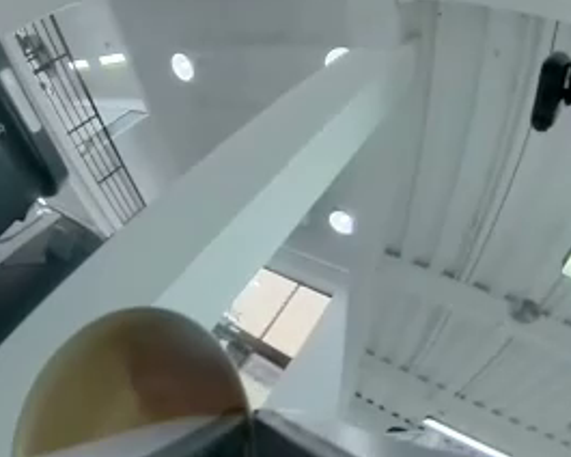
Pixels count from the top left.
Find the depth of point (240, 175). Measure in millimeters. Approximately 755 millimeters
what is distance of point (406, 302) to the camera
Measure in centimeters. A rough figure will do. Approximately 264 centimeters
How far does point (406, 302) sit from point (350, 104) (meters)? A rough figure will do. Approximately 2.11 meters
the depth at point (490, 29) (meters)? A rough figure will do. Approximately 1.19 meters
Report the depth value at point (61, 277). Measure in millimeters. Approximately 743 millimeters
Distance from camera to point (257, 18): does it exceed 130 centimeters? Yes
